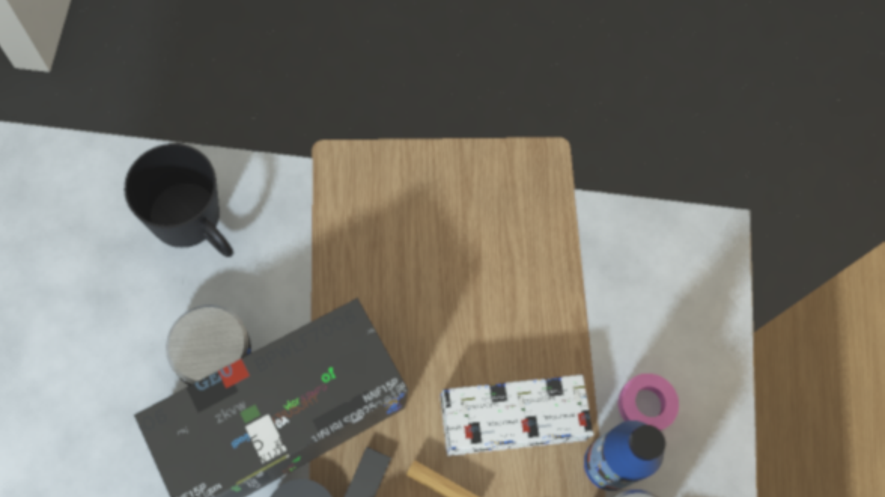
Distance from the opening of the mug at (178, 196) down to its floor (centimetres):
8.5
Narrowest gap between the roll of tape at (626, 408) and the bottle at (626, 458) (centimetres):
1.8
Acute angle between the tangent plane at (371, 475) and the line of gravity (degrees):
90
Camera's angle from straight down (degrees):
19
